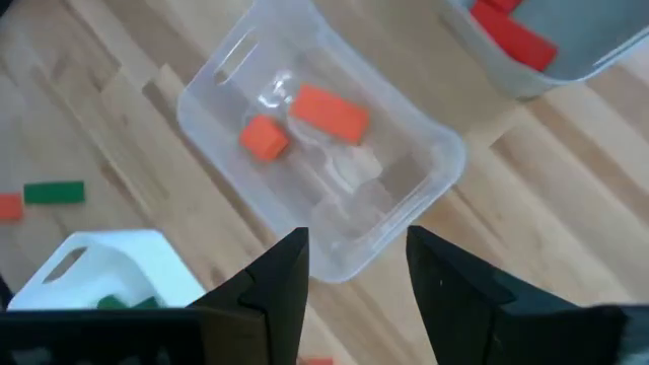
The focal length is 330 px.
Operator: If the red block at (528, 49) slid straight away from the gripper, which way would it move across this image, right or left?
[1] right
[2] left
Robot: [1]
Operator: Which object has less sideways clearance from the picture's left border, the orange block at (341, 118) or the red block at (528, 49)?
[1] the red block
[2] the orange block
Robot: [2]
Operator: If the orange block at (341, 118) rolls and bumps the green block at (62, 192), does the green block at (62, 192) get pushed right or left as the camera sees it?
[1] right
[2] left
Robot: [2]
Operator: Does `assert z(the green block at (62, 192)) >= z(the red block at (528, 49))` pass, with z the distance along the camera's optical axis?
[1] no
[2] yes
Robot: [2]
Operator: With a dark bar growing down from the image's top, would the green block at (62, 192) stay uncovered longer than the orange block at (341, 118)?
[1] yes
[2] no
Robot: [1]
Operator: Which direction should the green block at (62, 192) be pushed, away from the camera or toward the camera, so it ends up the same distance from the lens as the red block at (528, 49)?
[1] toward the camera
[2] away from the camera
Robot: [1]
